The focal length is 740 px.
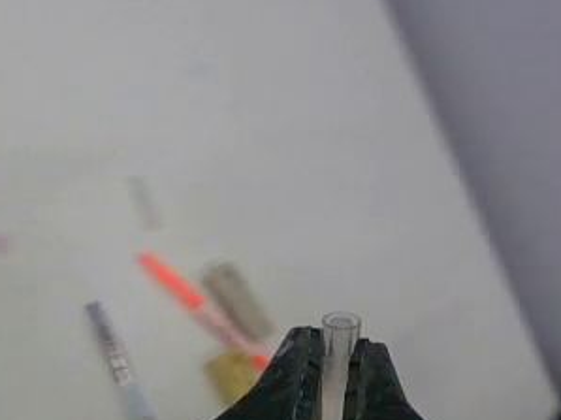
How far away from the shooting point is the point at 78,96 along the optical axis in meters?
0.465

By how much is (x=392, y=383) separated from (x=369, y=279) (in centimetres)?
46.6

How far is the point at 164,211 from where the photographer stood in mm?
470

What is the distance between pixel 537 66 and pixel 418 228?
21.5cm

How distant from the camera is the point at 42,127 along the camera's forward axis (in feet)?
1.440

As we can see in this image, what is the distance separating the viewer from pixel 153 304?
0.437 meters

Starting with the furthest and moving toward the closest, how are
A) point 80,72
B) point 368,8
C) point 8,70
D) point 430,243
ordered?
point 368,8
point 430,243
point 80,72
point 8,70

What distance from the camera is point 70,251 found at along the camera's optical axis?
417 millimetres

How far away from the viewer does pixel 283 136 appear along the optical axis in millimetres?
575

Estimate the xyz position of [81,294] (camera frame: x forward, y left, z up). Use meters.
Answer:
(0.410, 0.105, -0.046)

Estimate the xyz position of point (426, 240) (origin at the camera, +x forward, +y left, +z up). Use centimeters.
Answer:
(64.8, -13.0, -2.7)

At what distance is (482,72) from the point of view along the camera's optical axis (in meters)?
0.751

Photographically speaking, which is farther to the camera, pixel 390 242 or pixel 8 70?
pixel 390 242

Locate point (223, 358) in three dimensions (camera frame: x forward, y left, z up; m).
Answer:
(0.440, 0.033, -0.088)

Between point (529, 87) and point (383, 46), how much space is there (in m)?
0.151

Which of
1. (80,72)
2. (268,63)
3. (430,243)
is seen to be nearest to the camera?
(80,72)

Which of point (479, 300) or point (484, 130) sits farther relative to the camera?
point (484, 130)

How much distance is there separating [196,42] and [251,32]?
6.2 centimetres

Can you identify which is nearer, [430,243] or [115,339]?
[115,339]

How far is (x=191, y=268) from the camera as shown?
0.465 meters

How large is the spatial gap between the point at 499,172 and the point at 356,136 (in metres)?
0.197

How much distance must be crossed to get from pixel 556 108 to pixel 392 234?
230 mm

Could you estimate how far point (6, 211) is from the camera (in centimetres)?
40.3
